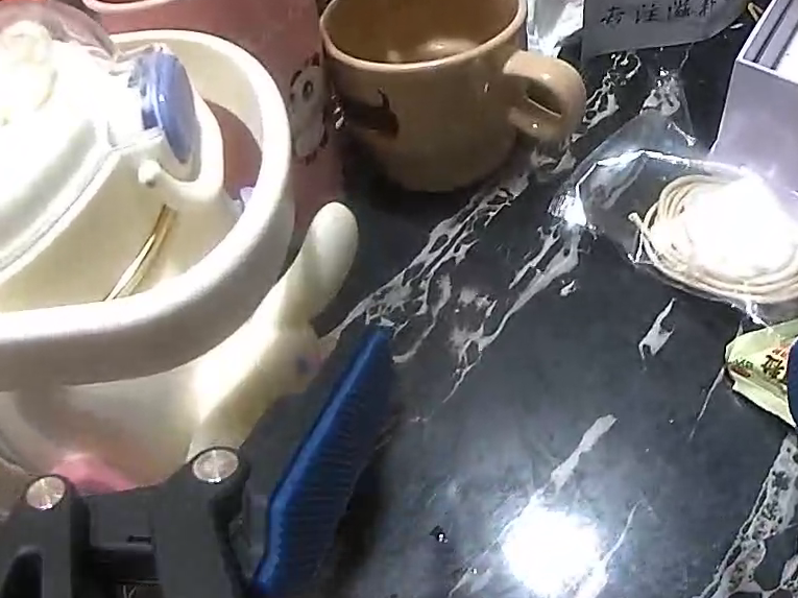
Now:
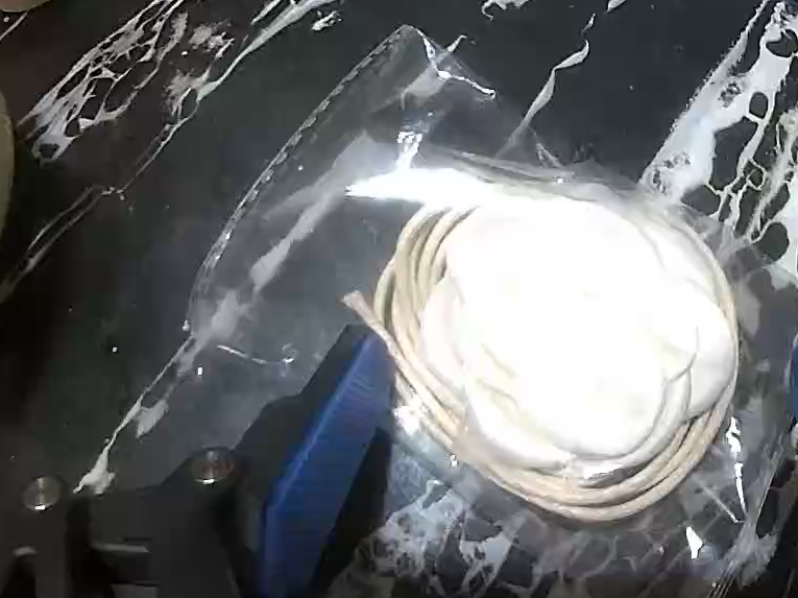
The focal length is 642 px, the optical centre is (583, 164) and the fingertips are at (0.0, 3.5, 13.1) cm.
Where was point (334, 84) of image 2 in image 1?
[587, 338]
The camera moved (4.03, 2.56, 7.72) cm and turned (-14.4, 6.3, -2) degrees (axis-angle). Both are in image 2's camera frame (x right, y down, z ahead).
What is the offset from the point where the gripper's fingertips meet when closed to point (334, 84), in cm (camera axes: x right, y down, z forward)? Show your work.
In image 1: (587, 338)
Lens distortion: too large to triangulate
Estimated depth ~ 16.0 cm
Right of the camera ~ -6.6 cm
Down from the camera ~ -2.1 cm
From the fingertips = (right, down, depth) - fingertips = (-6.6, -2.1, 16.0) - (0.0, 3.5, 13.1) = (-6.6, -5.6, 2.9) cm
Between the fingers? no
